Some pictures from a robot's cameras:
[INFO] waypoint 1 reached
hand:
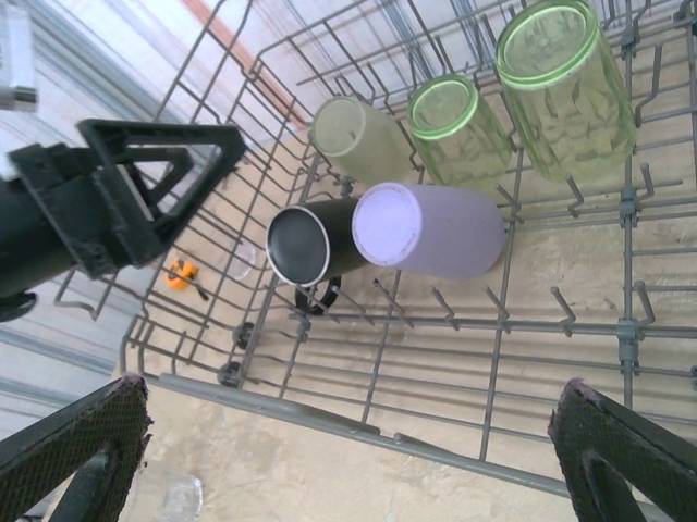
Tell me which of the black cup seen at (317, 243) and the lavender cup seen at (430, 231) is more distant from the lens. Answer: The black cup
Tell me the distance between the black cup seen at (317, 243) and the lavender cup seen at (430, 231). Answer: 13.1 cm
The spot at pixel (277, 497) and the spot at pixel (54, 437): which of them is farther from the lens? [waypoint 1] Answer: The spot at pixel (277, 497)
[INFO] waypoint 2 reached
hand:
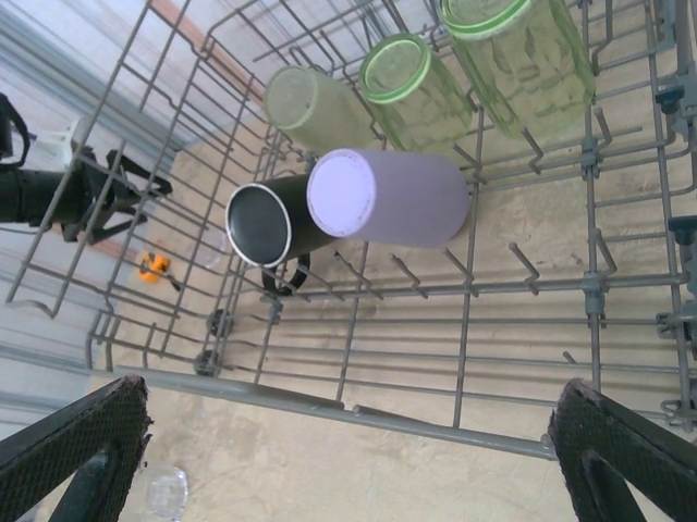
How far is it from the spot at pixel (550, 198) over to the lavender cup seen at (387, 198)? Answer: 16.6 cm
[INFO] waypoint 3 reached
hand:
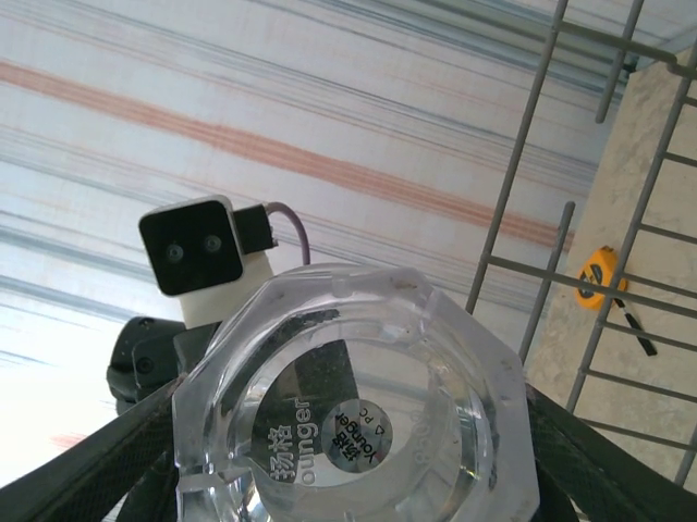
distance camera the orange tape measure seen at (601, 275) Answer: 46.7 cm
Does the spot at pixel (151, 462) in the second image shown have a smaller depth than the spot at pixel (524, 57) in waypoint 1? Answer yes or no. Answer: No
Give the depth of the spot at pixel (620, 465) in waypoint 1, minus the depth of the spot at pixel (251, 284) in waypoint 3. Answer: -14.4 cm
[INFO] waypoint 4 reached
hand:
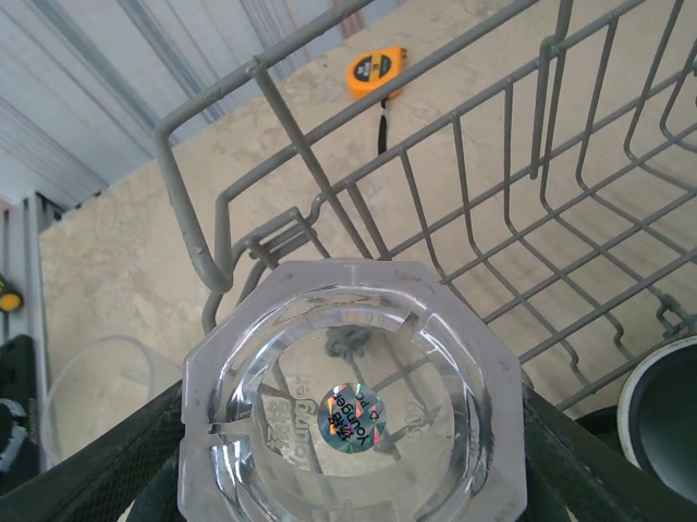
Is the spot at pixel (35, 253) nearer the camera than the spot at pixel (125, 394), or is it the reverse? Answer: The spot at pixel (125, 394)
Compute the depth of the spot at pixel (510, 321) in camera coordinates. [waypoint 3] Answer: 66.1 cm
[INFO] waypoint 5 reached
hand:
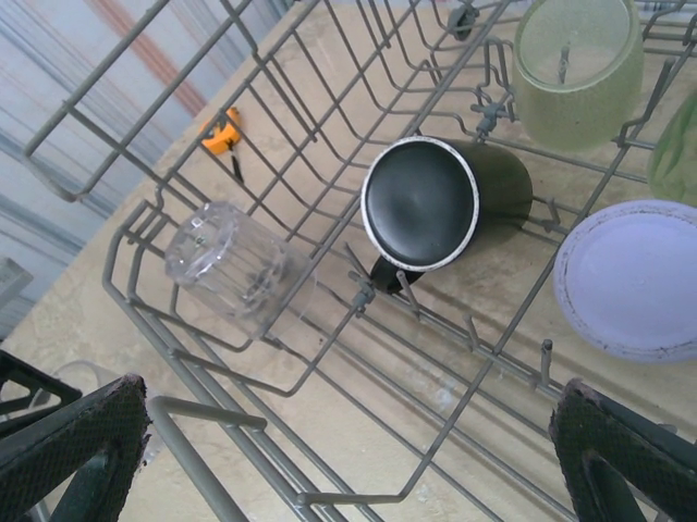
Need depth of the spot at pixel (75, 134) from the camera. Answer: 61.0 cm
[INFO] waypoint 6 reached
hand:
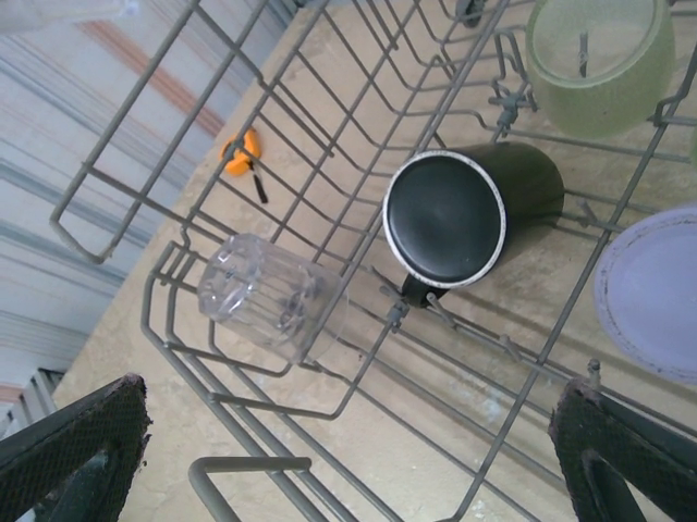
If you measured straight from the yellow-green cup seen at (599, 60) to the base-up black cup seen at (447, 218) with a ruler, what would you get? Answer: 10.5 cm
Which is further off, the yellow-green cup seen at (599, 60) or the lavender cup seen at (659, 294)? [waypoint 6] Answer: The yellow-green cup
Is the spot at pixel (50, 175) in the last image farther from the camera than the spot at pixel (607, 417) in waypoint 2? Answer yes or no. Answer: Yes
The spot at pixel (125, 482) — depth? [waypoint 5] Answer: 8.7 cm
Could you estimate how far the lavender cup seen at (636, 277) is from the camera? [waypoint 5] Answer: 15.6 cm
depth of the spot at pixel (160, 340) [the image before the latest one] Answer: 23.4 cm
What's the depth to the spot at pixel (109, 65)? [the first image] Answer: 78.6 cm
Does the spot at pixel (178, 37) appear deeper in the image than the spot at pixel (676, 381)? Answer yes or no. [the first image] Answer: Yes
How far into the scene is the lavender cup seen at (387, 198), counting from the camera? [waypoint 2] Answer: 28.9 cm
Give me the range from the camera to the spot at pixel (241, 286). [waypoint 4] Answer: 38.8 cm
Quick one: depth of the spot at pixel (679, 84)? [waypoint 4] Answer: 26.6 cm
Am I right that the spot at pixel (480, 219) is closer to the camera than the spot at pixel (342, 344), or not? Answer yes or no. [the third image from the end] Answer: No
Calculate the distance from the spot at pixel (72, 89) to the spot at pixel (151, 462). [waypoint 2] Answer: 67.5 cm
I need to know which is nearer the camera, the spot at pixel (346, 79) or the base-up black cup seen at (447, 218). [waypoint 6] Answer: The base-up black cup seen at (447, 218)
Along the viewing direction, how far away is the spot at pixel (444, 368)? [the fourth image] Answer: 8.1 cm
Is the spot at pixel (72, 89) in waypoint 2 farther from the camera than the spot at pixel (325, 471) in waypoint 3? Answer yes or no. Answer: Yes
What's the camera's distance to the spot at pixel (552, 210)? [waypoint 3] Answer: 63.7 cm
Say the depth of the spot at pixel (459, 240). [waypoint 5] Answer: 24.2 cm
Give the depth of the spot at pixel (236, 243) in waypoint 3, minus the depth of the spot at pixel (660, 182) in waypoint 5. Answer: -5.6 cm
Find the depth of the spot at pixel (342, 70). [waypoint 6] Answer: 56.2 cm
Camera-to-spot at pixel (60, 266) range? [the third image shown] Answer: 63.5 cm
